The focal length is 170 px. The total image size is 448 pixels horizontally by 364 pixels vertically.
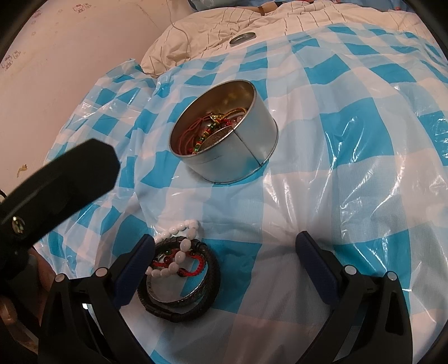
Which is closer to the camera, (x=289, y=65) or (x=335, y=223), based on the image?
(x=335, y=223)

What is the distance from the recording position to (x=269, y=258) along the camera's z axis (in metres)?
0.101

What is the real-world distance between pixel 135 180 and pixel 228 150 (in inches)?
7.05

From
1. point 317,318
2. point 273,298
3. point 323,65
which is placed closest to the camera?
point 317,318

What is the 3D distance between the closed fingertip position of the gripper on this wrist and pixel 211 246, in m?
0.015

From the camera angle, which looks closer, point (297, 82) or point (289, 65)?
point (297, 82)

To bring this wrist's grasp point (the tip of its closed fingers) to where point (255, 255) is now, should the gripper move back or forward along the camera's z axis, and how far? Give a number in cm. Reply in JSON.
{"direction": "back", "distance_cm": 2.1}

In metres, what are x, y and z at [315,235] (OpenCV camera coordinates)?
(0.056, 0.030, 0.093)

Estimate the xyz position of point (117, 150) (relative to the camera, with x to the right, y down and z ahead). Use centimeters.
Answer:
(-23.8, -8.5, 32.5)

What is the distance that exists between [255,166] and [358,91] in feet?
0.396

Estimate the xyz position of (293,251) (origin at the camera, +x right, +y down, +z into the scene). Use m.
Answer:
(0.043, 0.039, 0.096)

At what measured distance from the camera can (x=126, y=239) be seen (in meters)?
0.167

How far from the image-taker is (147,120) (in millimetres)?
297

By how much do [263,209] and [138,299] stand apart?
138 millimetres

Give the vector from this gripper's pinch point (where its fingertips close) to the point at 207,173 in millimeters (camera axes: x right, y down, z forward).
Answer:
(-17, -49, 24)

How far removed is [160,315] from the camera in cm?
9.6

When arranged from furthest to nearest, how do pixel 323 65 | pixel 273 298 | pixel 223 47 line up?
pixel 223 47 > pixel 323 65 > pixel 273 298

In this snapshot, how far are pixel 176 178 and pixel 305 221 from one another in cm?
14.7

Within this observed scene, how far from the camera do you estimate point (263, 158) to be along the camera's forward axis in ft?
0.469

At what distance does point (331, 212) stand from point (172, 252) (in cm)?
13.3

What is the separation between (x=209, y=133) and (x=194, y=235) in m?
0.110

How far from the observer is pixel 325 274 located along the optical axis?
6.3cm

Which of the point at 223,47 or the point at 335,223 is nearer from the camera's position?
the point at 335,223

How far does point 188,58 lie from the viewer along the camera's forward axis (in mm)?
581

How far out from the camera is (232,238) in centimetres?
12.5

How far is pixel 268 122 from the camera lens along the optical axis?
13.7 cm

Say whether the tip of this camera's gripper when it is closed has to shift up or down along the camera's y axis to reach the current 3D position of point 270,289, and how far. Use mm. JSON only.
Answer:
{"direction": "down", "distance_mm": 23}
